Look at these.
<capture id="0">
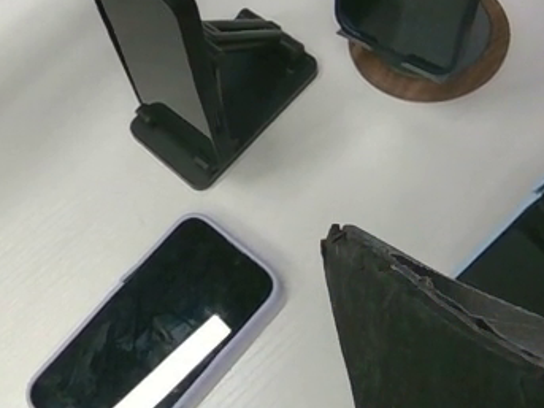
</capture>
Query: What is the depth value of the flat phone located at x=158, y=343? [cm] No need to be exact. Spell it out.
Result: thirty-nine centimetres
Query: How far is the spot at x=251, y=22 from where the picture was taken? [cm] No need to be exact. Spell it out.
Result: forty-two centimetres
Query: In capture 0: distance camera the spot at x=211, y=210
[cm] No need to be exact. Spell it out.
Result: forty-two centimetres
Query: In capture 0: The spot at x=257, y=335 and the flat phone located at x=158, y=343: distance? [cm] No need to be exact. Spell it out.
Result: five centimetres
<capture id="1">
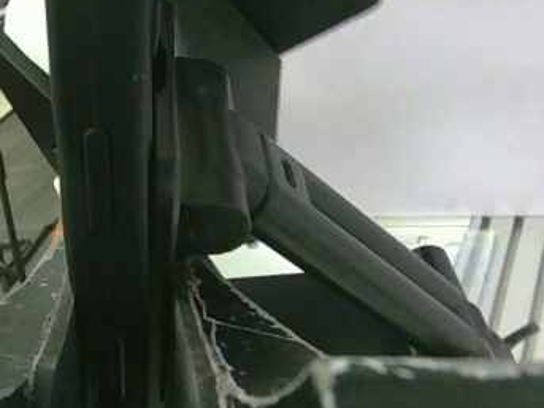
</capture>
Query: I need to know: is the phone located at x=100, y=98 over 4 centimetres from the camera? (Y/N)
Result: Y
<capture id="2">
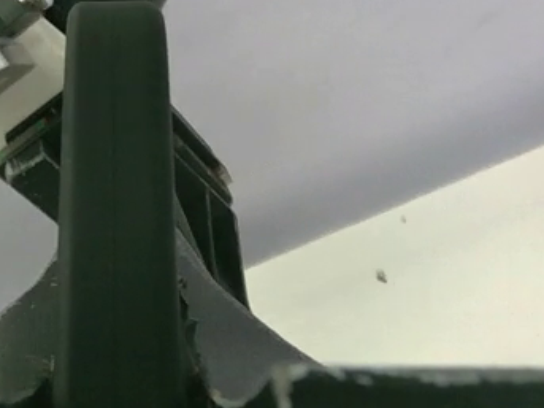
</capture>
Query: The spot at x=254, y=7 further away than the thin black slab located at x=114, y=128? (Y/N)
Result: Y
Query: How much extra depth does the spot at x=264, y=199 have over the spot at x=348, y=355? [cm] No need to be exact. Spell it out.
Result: sixteen centimetres
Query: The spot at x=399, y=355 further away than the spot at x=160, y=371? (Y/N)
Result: Y
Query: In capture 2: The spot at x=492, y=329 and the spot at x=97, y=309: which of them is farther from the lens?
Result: the spot at x=492, y=329
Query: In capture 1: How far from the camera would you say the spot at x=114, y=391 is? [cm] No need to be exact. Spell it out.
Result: eleven centimetres
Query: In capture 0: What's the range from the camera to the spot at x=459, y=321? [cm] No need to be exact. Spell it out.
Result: ten centimetres
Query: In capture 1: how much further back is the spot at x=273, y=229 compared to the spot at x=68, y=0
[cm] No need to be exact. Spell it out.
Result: six centimetres
